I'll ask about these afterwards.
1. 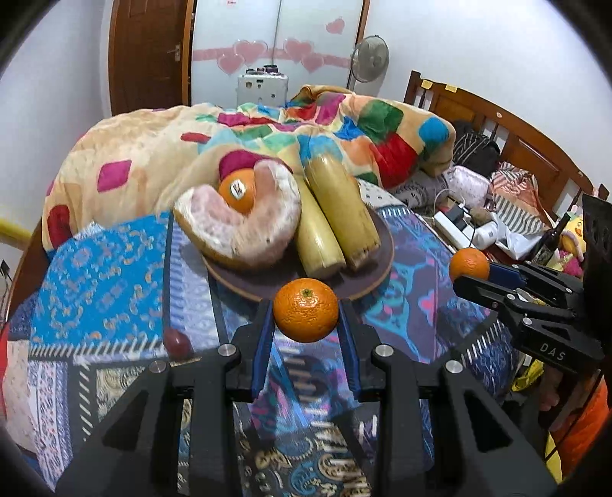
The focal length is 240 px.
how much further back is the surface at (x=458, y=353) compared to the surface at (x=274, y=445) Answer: Approximately 56 mm.
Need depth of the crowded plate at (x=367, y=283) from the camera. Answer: Approximately 187 mm.
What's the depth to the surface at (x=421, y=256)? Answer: Approximately 251 mm.
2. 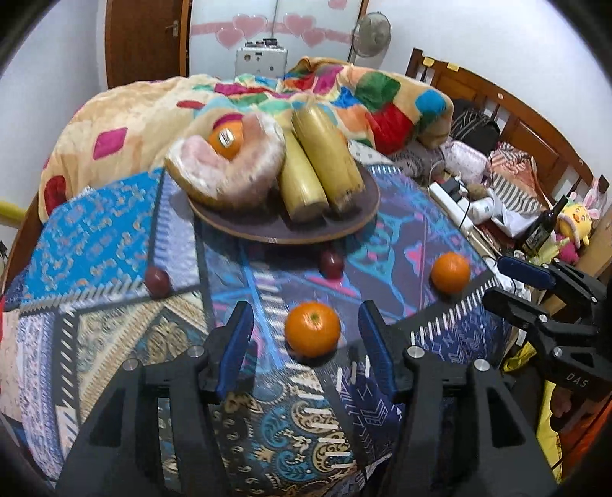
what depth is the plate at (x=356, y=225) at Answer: Approximately 185 mm.
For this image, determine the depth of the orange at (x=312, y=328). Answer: Approximately 122 mm.
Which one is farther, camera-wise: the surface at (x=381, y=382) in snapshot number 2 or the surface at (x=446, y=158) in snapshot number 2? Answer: The surface at (x=446, y=158) in snapshot number 2.
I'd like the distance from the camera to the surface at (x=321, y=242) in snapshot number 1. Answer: Approximately 188 mm.
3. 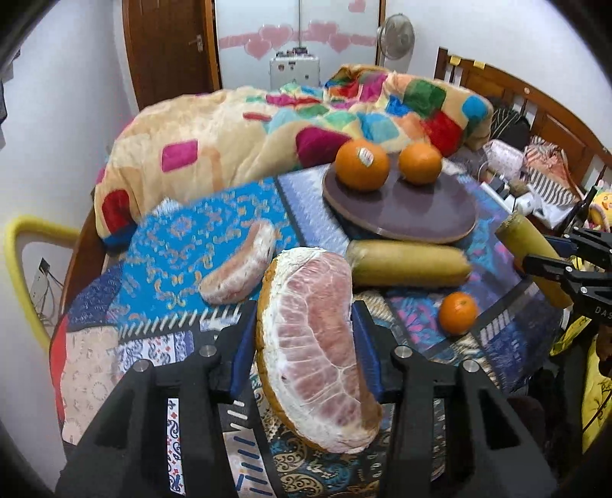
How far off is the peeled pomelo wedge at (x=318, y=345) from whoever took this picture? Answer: Approximately 97 mm.
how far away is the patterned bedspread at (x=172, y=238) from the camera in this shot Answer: Approximately 244 mm.
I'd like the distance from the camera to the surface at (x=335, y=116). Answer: Approximately 569 mm.
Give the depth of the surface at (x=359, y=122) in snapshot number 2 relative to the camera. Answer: Approximately 548 mm.
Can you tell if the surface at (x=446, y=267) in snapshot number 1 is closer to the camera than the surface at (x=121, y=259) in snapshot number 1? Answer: No.
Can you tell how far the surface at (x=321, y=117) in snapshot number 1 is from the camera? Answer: Approximately 830 mm.
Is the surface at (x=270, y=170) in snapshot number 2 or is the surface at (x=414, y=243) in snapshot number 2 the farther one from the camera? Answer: The surface at (x=414, y=243) in snapshot number 2.
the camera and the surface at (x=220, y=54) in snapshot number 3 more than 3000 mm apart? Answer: No.
